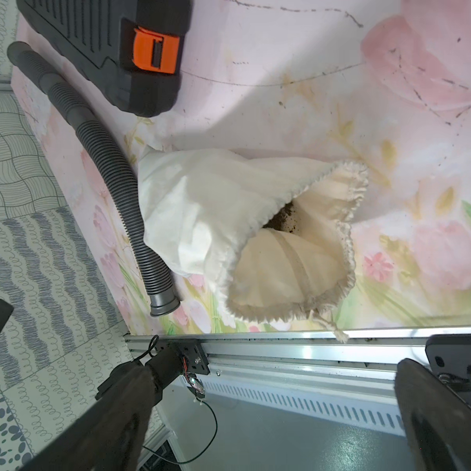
[request] In the gripper's frame of reference, is the black ribbed tool case at (108, 35) up or down from the jaws' axis, and how much?
a) up: 13.4 centimeters
b) down: 13.4 centimeters
[reply] a)
[request] How far left/right must the TCP travel to sit in line with the black ribbed tool case at (108, 35)?
a) right: 17.1 centimeters
b) left: 17.1 centimeters
[reply] b)
[request] Camera distance of the black ribbed tool case at (108, 35)?
a) 56.0 centimeters
b) 27.0 centimeters
c) 116.1 centimeters
d) 240.7 centimeters
[reply] b)
